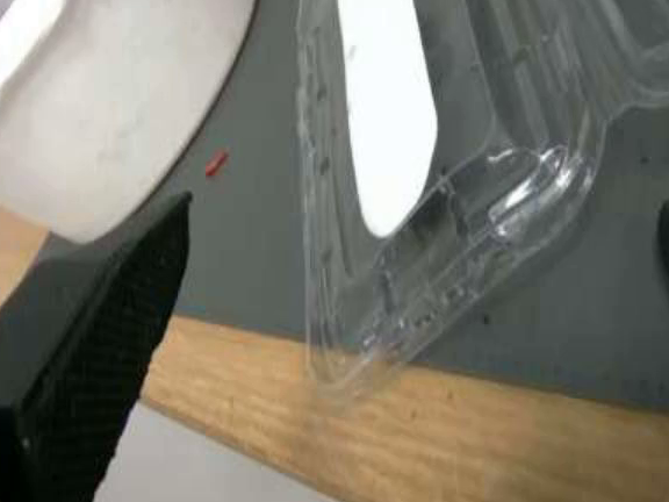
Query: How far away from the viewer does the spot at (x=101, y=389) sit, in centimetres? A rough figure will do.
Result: roughly 9 centimetres
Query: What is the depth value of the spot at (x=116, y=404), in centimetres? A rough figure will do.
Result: roughly 9 centimetres
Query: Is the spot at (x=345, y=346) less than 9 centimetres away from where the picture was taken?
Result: no
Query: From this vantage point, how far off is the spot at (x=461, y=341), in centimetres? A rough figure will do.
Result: roughly 15 centimetres
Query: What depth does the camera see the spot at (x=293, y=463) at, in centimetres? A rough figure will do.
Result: roughly 17 centimetres
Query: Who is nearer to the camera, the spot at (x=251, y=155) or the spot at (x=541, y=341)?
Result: the spot at (x=541, y=341)
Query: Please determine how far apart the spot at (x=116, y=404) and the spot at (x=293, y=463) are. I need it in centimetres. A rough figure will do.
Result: roughly 9 centimetres
